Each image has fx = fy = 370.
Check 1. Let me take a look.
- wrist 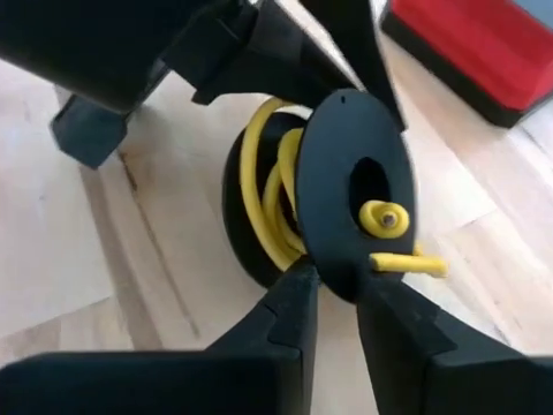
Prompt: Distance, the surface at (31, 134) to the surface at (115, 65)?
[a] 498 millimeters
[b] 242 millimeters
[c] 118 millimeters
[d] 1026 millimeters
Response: c

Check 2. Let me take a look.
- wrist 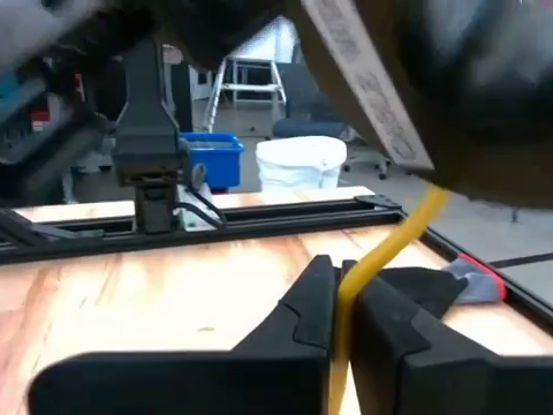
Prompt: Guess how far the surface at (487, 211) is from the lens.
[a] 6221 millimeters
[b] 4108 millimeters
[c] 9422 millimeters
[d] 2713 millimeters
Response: d

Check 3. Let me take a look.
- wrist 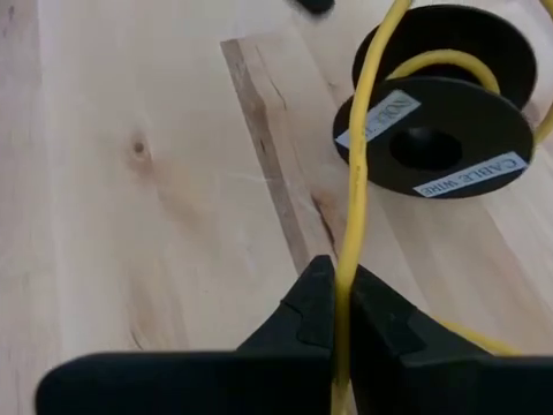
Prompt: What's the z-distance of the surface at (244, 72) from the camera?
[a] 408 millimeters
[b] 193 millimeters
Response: b

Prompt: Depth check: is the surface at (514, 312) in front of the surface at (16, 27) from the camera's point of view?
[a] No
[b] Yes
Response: b

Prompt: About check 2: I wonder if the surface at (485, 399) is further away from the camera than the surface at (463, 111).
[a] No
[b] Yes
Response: a

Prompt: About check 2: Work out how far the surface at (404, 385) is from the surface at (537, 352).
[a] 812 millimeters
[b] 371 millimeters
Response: b

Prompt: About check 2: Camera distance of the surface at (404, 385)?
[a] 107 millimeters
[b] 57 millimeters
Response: b

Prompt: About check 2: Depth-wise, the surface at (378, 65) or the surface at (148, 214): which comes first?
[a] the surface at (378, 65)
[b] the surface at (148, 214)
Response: a

